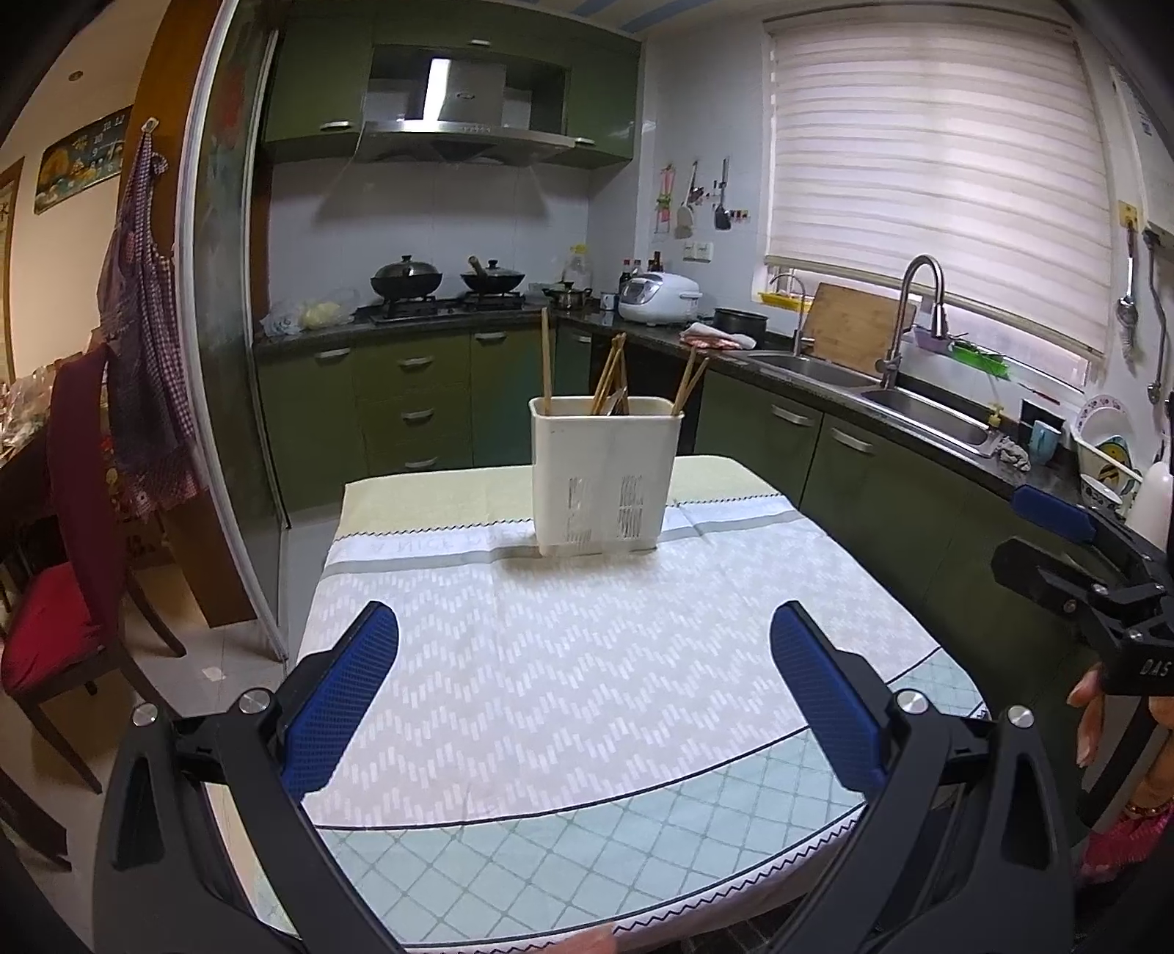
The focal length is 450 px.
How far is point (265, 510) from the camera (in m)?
1.360
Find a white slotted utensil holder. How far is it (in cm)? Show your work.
Pixel: (604, 476)
Endpoints: (533, 476), (670, 472)
Span in the image = √((670 - 533)² + (476 - 472)²) = 137 px
Actual span ≈ 13.9 cm
Depth = focal length × actual span / span in the image = 450 × 13.9 / 137 = 45.7 cm
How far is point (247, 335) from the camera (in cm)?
127.4
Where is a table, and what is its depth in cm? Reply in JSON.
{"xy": [588, 698], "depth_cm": 31.9}
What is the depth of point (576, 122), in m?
1.649
